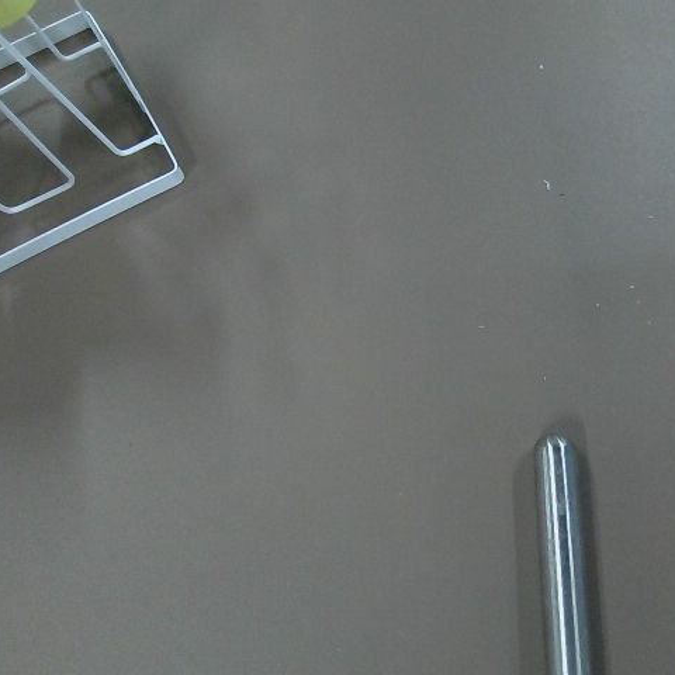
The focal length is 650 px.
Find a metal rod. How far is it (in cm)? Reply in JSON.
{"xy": [567, 605], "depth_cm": 34.8}
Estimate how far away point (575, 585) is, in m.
0.351
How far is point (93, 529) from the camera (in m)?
0.354
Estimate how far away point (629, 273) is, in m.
0.408
